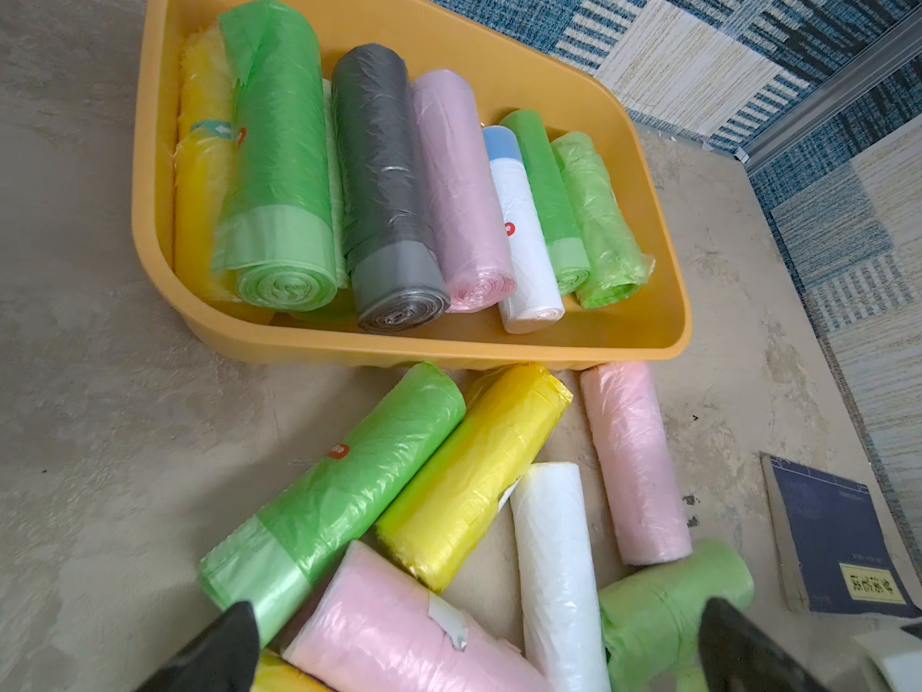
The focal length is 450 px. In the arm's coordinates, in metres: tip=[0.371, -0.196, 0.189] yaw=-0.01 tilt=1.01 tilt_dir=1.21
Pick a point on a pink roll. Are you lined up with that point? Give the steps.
Pink roll: pixel (384, 640)
Where the gripper would land if lowered straight down: (343, 605)
Offset right in the image ≈ 0.019 m
Offset up in the image ≈ -0.013 m
Image right, in the arm's axes = (cos(yaw), sin(yaw)) = (cos(-0.01), sin(-0.01)) = (1.000, -0.010)
Image up, in the arm's axes = (-sin(yaw), cos(yaw)) = (0.010, 1.000)
Move = offset right * image right + offset up * image up = 0.019 * (1.000, -0.010) + (-0.013) * (0.010, 1.000) = (0.019, -0.013) m
New position = tip + move = (0.371, -0.196) + (0.019, -0.013) = (0.390, -0.209) m
Distance to move = sqrt(0.019^2 + (-0.013)^2) = 0.023 m
Lined up (within 0.02 m)? 0.023 >= 0.02, so no
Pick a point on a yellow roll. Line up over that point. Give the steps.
Yellow roll: pixel (433, 526)
Where the gripper would land if lowered straight down: (343, 605)
Offset right in the image ≈ 0.042 m
Offset up in the image ≈ 0.032 m
Image right, in the arm's axes = (cos(yaw), sin(yaw)) = (cos(-0.01), sin(-0.01)) = (1.000, -0.010)
Image up, in the arm's axes = (-sin(yaw), cos(yaw)) = (0.010, 1.000)
Move = offset right * image right + offset up * image up = 0.042 * (1.000, -0.010) + 0.032 * (0.010, 1.000) = (0.042, 0.032) m
New position = tip + move = (0.371, -0.196) + (0.042, 0.032) = (0.413, -0.164) m
Distance to move = sqrt(0.042^2 + 0.032^2) = 0.053 m
Lined up to begin with (within 0.02 m)? 0.053 >= 0.02, so no
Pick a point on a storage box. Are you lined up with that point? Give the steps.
Storage box: pixel (357, 11)
Where the gripper would land if lowered straight down: (343, 605)
Offset right in the image ≈ -0.039 m (as if seen from straight overhead; perspective puts the point's pixel right of the landing spot)
Offset up in the image ≈ 0.330 m
Image right, in the arm's axes = (cos(yaw), sin(yaw)) = (cos(-0.01), sin(-0.01)) = (1.000, -0.010)
Image up, in the arm's axes = (-sin(yaw), cos(yaw)) = (0.010, 1.000)
Move = offset right * image right + offset up * image up = -0.039 * (1.000, -0.010) + 0.330 * (0.010, 1.000) = (-0.036, 0.330) m
New position = tip + move = (0.371, -0.196) + (-0.036, 0.330) = (0.335, 0.134) m
Distance to move = sqrt((-0.036)^2 + 0.330^2) = 0.332 m
Lined up (within 0.02 m)? 0.332 >= 0.02, so no
